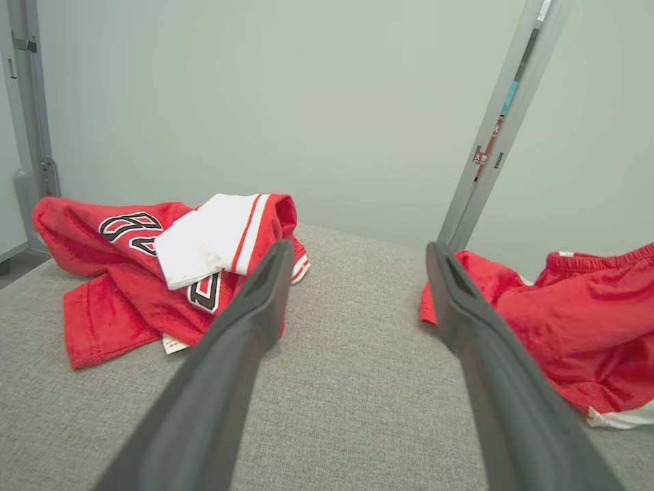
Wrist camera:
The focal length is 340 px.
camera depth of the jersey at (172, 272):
249 millimeters
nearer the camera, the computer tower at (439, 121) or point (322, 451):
not found
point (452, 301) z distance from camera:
81 millimeters
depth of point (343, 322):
314 millimeters
